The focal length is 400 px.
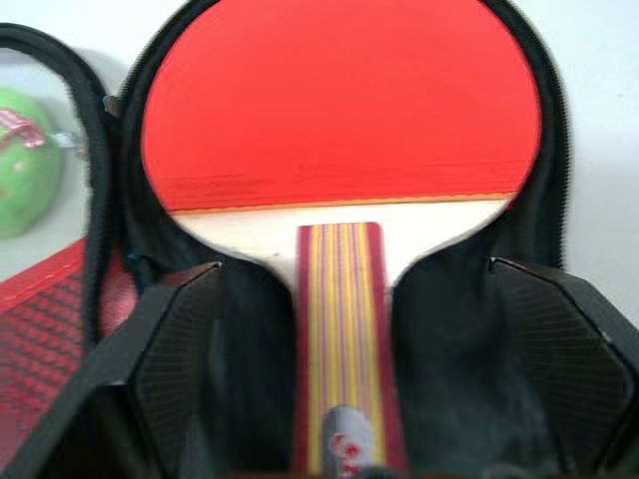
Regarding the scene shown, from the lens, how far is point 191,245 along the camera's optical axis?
14.6 cm

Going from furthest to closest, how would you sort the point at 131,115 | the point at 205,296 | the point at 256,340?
the point at 131,115, the point at 256,340, the point at 205,296

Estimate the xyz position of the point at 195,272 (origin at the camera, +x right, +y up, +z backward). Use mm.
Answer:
(-28, -8, -91)

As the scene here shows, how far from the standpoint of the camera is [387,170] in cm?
14.3

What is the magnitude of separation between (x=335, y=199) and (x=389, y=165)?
0.079 ft

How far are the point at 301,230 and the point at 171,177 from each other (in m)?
0.058

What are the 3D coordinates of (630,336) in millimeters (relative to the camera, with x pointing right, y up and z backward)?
(52, -16, -64)

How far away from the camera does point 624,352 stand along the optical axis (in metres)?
0.061

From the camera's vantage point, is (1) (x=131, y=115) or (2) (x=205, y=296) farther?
(1) (x=131, y=115)

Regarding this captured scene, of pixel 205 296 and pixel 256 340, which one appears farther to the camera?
pixel 256 340

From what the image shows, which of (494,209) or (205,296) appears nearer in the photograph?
(205,296)

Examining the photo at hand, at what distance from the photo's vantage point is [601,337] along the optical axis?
6.4cm

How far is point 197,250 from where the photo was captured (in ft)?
0.475

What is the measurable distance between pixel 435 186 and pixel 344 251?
0.041m

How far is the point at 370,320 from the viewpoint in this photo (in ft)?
0.386

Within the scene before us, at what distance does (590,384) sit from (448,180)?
0.285 ft

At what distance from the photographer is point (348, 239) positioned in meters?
0.132

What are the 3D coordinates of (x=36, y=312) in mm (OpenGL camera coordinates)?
(-102, -27, -143)

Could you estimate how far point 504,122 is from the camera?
0.482 ft

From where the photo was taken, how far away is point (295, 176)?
146mm

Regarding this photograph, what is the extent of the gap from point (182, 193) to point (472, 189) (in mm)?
106

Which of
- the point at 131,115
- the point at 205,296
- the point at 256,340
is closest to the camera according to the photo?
the point at 205,296

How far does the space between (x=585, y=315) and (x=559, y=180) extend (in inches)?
4.21
